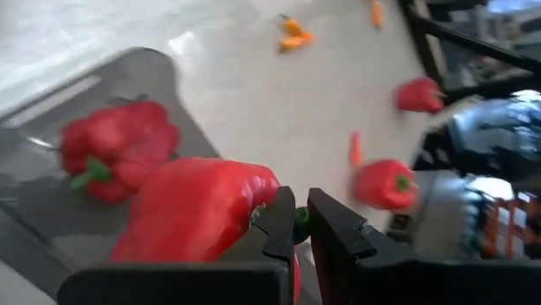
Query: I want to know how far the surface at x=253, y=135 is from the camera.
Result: 336 mm
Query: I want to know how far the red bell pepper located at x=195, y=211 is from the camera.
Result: 88 mm
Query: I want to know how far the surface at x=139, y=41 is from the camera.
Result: 257 mm
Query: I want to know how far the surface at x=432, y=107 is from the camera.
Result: 546 mm
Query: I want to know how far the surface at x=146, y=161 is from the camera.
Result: 191 mm
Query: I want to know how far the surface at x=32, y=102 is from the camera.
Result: 204 mm
